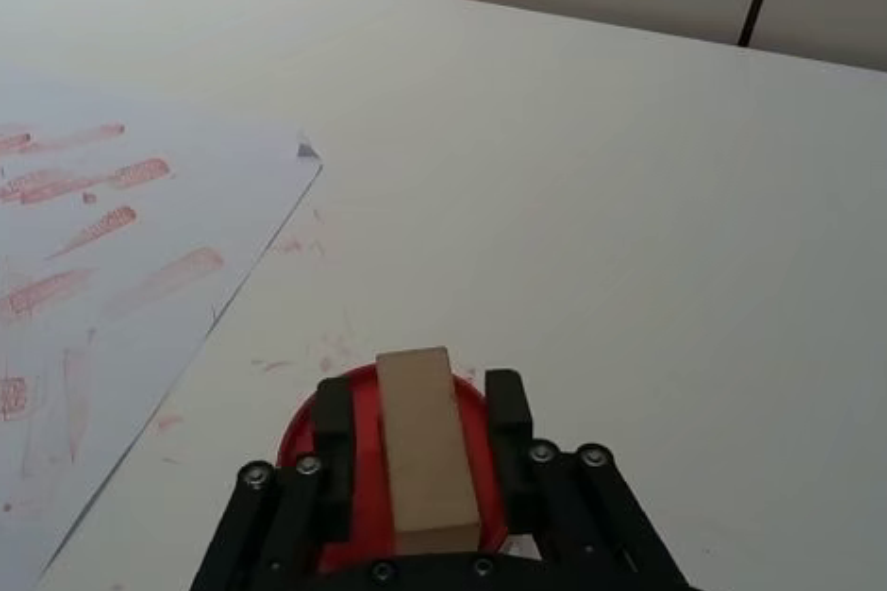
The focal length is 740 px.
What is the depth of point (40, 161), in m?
0.30
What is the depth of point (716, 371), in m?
0.24
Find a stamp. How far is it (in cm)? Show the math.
Location: (425, 459)
Edges: (388, 456), (465, 447)
Apparent size = sqrt((465 - 388)**2 + (456 - 447)**2) = 78 px
Real size ~ 1.6 cm
Distance from the camera = focal length * real size / apparent size = 740 * 1.6 / 78 = 15.2 cm
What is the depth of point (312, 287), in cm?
26.4
